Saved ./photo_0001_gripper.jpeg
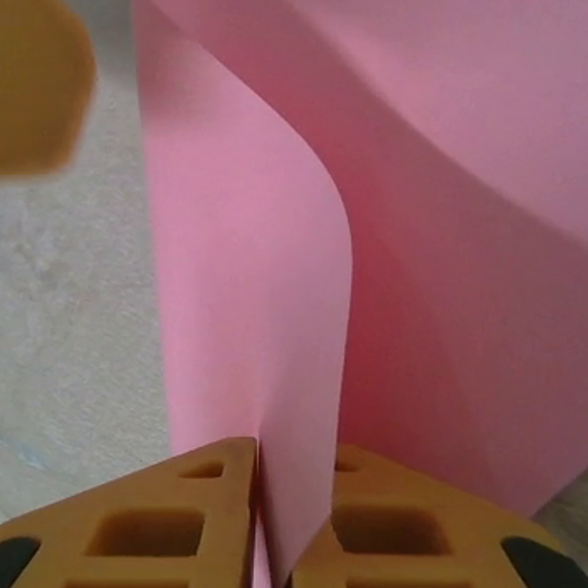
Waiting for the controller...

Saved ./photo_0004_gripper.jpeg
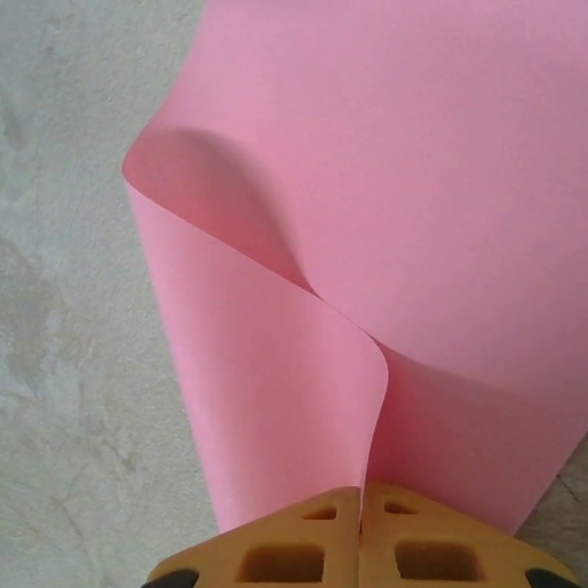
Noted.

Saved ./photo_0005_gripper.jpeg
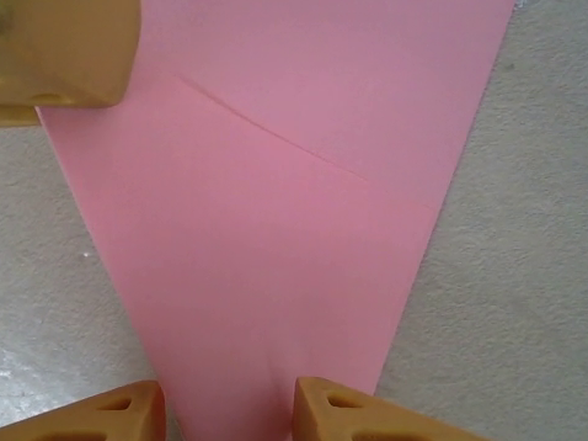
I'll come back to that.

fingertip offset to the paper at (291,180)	Right: 1.3 centimeters, up: 3.3 centimeters, forward: 3.3 centimeters
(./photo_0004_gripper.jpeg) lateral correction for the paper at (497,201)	Right
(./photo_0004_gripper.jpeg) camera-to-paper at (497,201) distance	7.5 centimeters
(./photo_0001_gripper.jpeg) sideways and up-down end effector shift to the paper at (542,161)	Right: 3.2 centimeters, up: 4.3 centimeters
